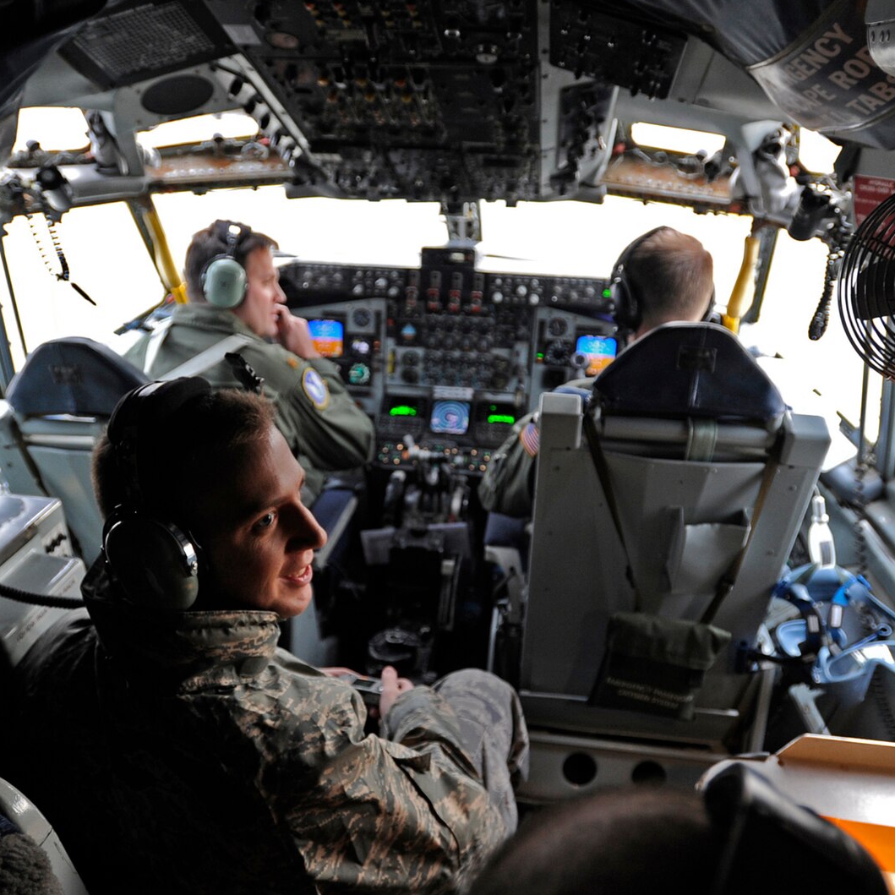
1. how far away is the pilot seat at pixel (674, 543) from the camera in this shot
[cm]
181
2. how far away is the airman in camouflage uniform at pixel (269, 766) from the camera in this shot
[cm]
107
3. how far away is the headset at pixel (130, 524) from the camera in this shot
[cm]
109
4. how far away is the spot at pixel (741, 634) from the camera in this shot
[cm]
194
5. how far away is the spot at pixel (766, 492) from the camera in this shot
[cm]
175
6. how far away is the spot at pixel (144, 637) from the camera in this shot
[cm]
108
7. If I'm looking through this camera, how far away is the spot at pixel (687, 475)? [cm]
174
